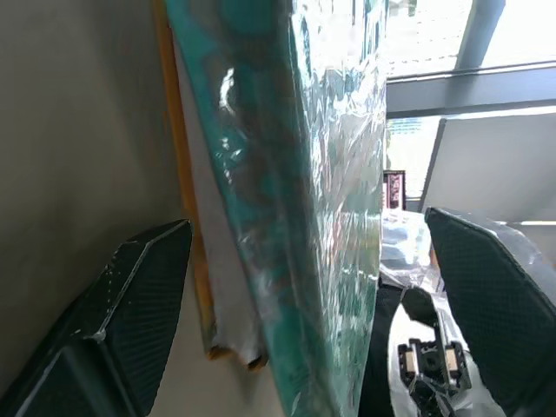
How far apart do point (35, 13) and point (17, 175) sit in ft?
0.108

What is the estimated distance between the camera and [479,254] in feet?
0.248

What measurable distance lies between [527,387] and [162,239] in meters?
0.079

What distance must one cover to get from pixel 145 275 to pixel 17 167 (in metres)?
0.032

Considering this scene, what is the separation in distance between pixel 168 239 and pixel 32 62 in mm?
45

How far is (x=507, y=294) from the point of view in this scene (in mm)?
66

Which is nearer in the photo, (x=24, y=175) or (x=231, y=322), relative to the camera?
(x=24, y=175)

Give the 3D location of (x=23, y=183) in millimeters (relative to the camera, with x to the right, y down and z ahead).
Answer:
(-50, -5, 67)

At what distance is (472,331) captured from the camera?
81 millimetres

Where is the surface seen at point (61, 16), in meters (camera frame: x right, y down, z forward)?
(-0.047, -0.042, 0.073)

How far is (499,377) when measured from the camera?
7.1cm

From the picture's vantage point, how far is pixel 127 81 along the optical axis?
0.086 m

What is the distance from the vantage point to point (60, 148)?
7.3 cm

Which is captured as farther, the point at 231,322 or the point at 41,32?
the point at 231,322

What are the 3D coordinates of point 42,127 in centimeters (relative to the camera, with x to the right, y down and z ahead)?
(-4.9, -1.7, 7.0)

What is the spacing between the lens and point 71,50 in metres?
0.075

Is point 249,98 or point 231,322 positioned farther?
point 231,322

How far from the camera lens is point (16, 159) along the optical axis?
0.066m

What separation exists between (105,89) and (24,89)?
1.8cm

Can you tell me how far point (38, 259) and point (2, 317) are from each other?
1.2 cm

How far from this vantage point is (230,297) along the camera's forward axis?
0.343ft
